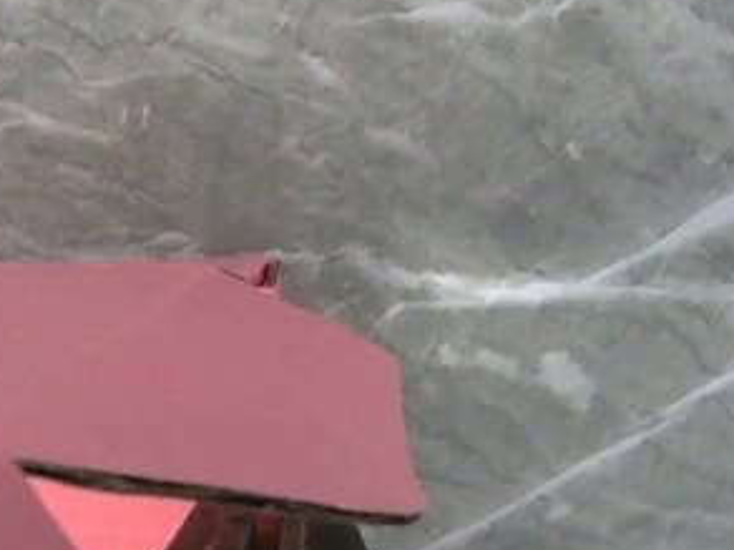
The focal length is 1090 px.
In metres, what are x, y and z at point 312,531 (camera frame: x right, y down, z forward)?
(-0.006, 0.027, 0.113)

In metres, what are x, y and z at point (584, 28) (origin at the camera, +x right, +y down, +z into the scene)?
(0.027, -0.030, 0.139)

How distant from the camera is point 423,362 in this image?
0.148 m

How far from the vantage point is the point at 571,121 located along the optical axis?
0.463 ft

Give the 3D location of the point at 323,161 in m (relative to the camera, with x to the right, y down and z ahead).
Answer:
(-0.006, -0.015, 0.144)

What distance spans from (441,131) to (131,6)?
0.043 meters

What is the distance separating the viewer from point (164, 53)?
14.3cm

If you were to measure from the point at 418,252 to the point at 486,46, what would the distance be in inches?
1.08

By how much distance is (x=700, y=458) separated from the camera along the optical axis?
0.147m

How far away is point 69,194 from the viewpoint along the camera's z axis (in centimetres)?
14.7

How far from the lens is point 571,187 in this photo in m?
0.143

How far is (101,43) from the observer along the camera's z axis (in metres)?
0.144

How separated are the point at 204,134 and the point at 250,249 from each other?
16 millimetres

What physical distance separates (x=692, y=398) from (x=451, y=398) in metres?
0.032

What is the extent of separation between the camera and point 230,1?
142 mm

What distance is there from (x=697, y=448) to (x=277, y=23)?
7.9 cm

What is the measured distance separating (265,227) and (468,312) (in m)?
0.029

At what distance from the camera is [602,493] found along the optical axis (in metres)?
0.149
